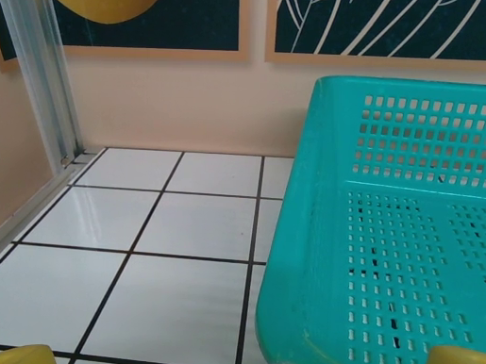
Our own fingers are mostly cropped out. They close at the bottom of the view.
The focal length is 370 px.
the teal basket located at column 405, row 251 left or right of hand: right
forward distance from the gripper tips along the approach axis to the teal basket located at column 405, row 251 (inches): 8
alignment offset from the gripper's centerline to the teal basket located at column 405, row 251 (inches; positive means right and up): [5, -3]
